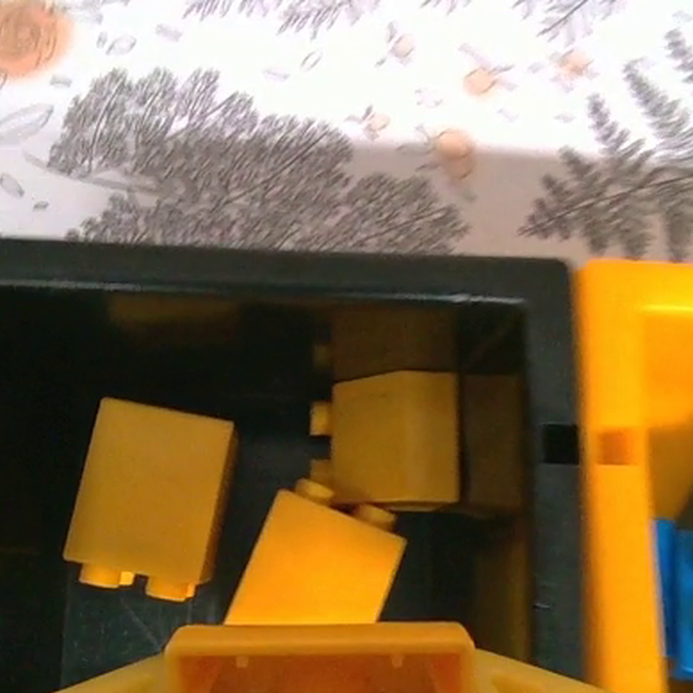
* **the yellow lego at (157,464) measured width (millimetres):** 33
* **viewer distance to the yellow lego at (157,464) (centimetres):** 16.0
